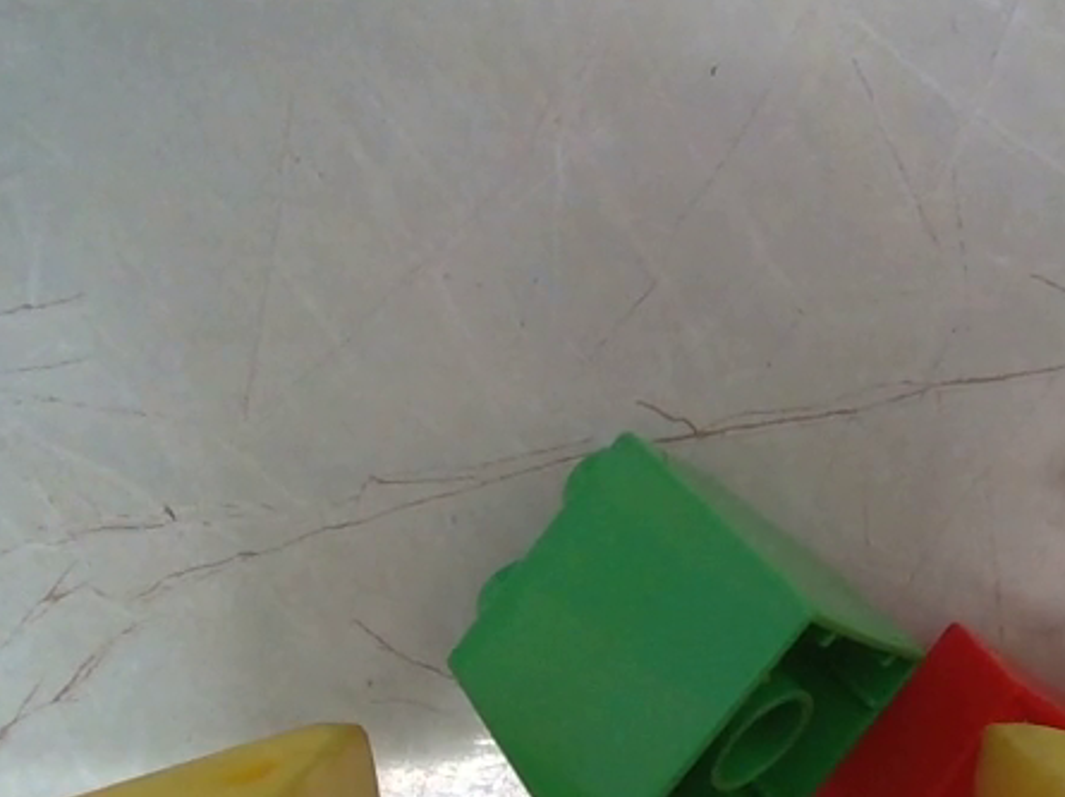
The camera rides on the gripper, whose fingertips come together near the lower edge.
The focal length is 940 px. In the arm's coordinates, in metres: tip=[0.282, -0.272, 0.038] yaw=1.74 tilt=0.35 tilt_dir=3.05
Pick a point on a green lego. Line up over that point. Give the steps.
Green lego: pixel (673, 671)
Going straight down, the gripper lands at: (676, 777)
Offset right in the picture ≈ -0.001 m
Offset up in the picture ≈ 0.014 m
Picture right, in the arm's axes = (cos(yaw), sin(yaw)) = (cos(1.74), sin(1.74)) = (-0.168, 0.986)
Picture up, in the arm's axes = (-sin(yaw), cos(yaw)) = (-0.986, -0.168)
Move = offset right × picture right + offset up × picture up = -0.001 × (-0.168, 0.986) + 0.014 × (-0.986, -0.168) = (-0.014, -0.003) m
New position = tip + move = (0.282, -0.272) + (-0.014, -0.003) = (0.268, -0.275) m
Length of the move = √((-0.014)² + (-0.003)²) = 0.014 m
Lined up already (within 0.02 m)? 0.014 < 0.02, so yes
